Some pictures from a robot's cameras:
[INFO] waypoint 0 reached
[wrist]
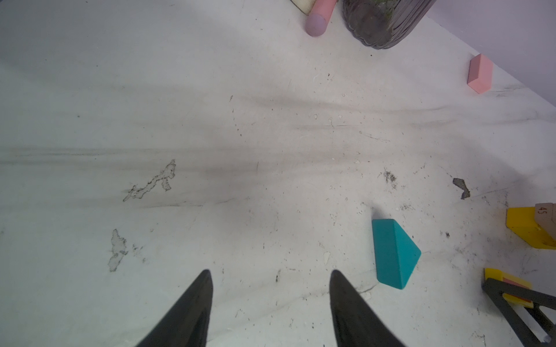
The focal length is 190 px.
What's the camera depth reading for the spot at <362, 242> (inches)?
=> The camera is 8 in from the spot at <362, 242>.
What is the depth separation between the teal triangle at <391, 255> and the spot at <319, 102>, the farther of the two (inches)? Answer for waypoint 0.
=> About 2 in further away.
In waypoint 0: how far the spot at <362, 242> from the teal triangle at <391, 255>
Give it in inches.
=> It's about 1 in.
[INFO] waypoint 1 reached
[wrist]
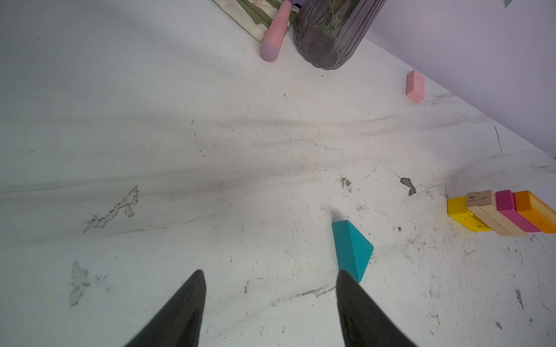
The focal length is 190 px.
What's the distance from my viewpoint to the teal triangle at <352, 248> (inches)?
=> That's 8 in.
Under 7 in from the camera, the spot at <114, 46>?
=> No
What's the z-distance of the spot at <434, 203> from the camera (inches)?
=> It's roughly 12 in from the lens.
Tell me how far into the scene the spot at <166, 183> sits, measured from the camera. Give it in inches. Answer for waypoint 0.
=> The depth is 7 in.
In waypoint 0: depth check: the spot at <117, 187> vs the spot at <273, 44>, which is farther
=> The spot at <273, 44> is further.
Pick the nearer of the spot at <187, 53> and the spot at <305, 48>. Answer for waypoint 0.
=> That's the spot at <187, 53>.
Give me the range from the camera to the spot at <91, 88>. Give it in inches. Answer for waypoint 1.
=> About 8 in from the camera.
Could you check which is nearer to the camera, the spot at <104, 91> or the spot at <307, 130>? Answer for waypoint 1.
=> The spot at <104, 91> sits closer.
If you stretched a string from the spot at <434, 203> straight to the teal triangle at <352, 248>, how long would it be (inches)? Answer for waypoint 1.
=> My estimate is 8 in.
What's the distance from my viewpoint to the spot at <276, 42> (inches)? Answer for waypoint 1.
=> Its depth is about 10 in.
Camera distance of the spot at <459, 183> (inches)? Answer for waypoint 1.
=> Estimated at 14 in.
